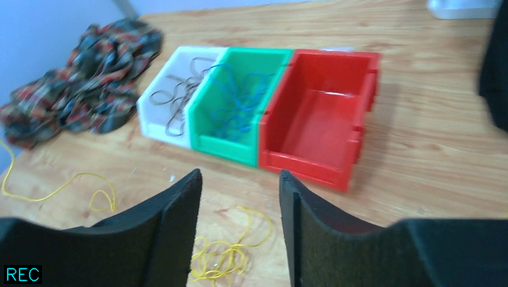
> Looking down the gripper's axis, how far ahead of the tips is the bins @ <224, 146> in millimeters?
157 millimetres
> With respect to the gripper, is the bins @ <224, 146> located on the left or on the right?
Left
